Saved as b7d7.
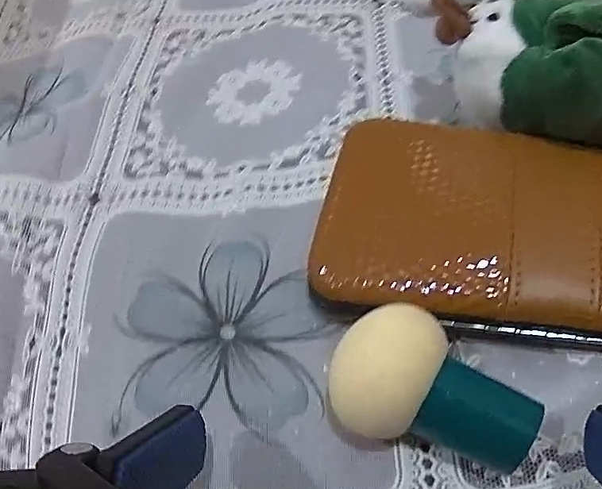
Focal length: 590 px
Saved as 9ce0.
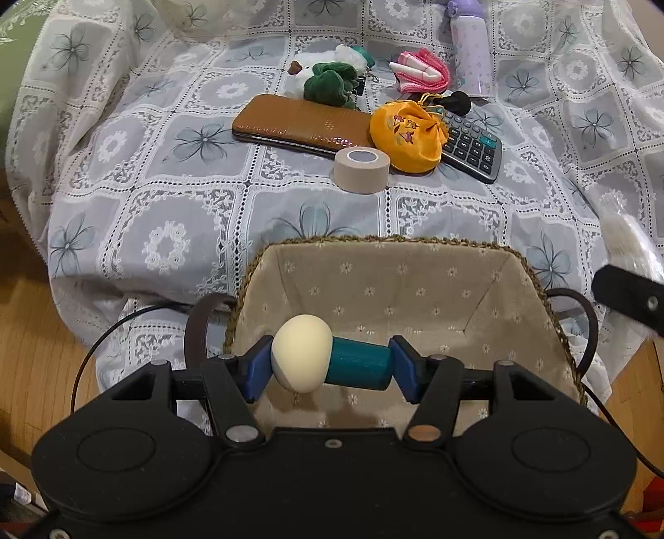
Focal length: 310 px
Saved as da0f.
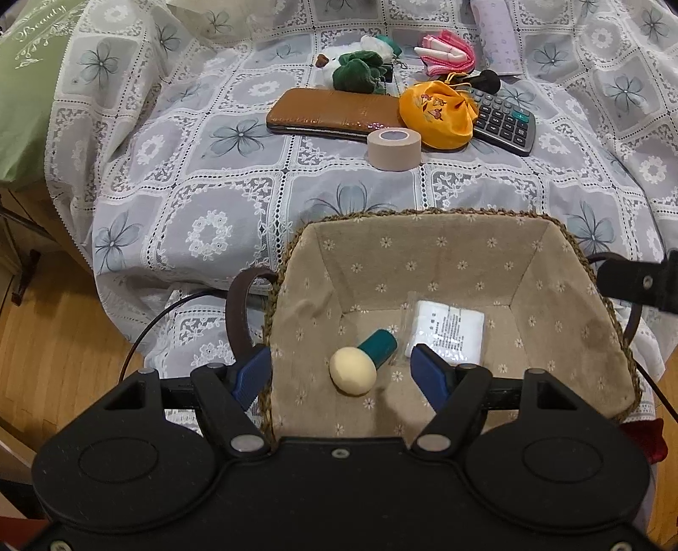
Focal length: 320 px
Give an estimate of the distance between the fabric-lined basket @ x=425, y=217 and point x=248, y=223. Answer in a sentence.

The distance of the fabric-lined basket @ x=425, y=217 from point x=248, y=223 is about 14.4 cm.

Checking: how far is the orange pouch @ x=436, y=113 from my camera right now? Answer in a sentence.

The camera sees the orange pouch @ x=436, y=113 at a depth of 25.8 cm.

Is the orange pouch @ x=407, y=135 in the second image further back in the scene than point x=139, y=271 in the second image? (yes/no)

Yes.

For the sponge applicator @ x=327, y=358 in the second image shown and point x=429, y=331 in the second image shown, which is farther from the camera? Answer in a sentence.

Given the sponge applicator @ x=327, y=358 in the second image shown and point x=429, y=331 in the second image shown, the farther one from the lens is point x=429, y=331 in the second image shown.

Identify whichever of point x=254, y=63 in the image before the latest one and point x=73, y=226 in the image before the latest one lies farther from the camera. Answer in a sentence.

When point x=254, y=63 in the image before the latest one and point x=73, y=226 in the image before the latest one are compared by camera distance, the farther is point x=254, y=63 in the image before the latest one.

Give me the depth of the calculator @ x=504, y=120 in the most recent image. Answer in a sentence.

By my estimate, the calculator @ x=504, y=120 in the most recent image is 31.0 cm from the camera.

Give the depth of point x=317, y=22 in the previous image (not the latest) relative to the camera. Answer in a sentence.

The range from the camera to point x=317, y=22 in the previous image (not the latest) is 39.1 cm.

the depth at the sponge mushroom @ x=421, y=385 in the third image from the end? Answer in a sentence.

Measured from the camera, the sponge mushroom @ x=421, y=385 in the third image from the end is 14.5 cm away.

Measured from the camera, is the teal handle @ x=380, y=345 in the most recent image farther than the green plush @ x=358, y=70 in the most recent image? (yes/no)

No.

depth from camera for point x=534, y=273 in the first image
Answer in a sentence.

Seen from the camera, point x=534, y=273 in the first image lies at a depth of 16.9 cm.

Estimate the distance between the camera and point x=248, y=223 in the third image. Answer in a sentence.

The camera depth at point x=248, y=223 in the third image is 25.2 cm.

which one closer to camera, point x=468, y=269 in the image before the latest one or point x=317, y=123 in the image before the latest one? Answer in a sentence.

Between point x=317, y=123 in the image before the latest one and point x=468, y=269 in the image before the latest one, the nearer to the camera turns out to be point x=468, y=269 in the image before the latest one.

